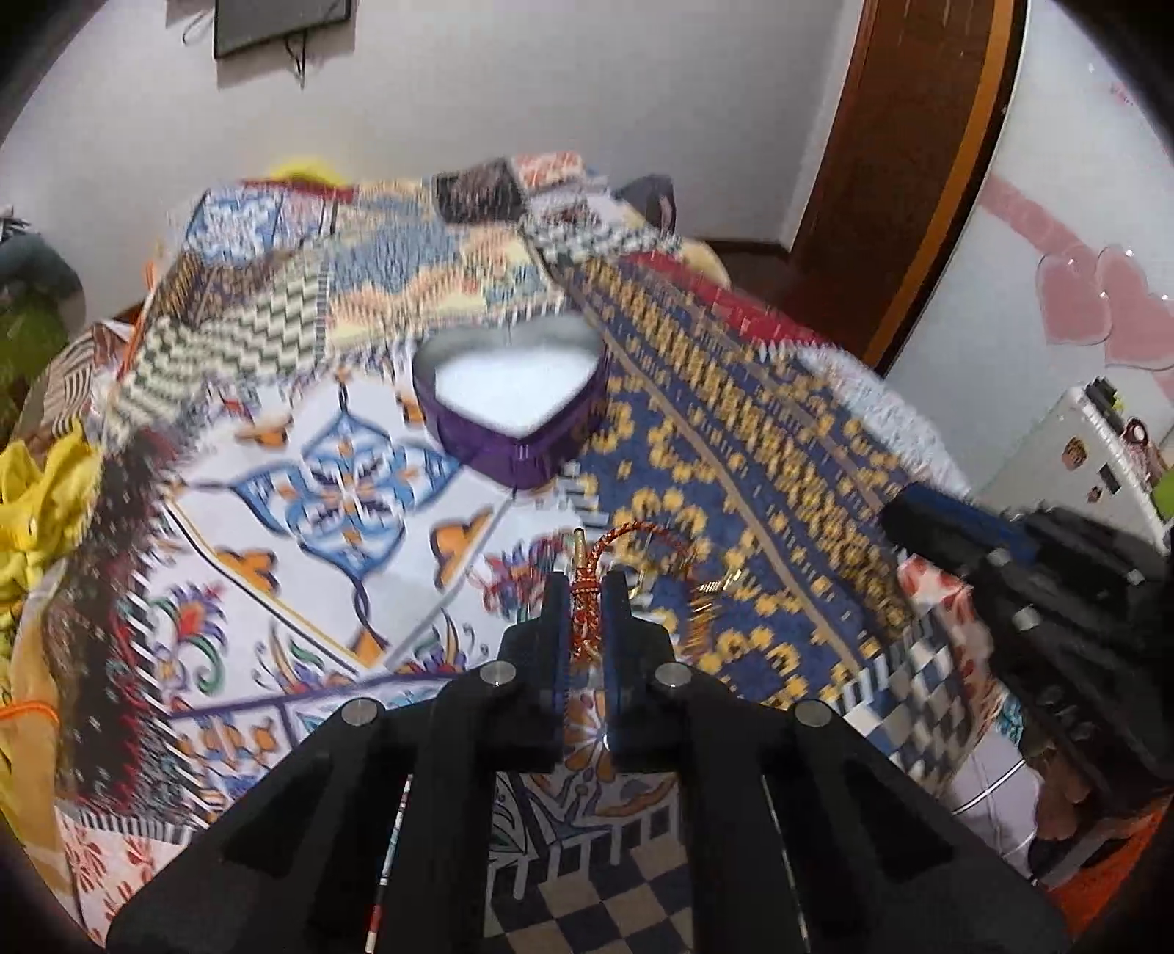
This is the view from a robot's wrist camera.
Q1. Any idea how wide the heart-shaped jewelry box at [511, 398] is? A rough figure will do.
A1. About 9 cm across.

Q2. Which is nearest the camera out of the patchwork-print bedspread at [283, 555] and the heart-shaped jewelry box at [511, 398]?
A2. It's the patchwork-print bedspread.

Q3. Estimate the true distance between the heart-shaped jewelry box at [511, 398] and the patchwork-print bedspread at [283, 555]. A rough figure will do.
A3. Close to 12 cm.

